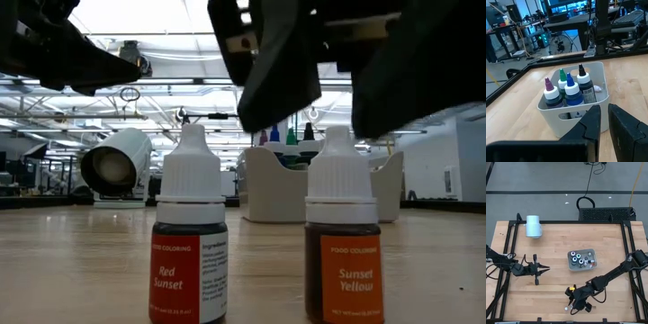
- How much distance separates the camera from the surface at [486, 45]?
A. 7.2 feet
B. 14.2 feet
C. 10.1 feet
D. 5.1 feet
- B.
- How much distance separates the camera from the surface at [488, 49]?
A. 67.6 feet
B. 14.3 feet
C. 146.9 feet
D. 31.1 feet
- B.
- How much distance separates the camera from the surface at [558, 53]?
A. 21.7 feet
B. 10.8 feet
C. 2.7 feet
D. 5.4 feet
- B.
- How much distance separates the camera from the surface at [533, 49]?
A. 3.4 feet
B. 14.9 feet
C. 9.1 feet
D. 5.6 feet
- B.
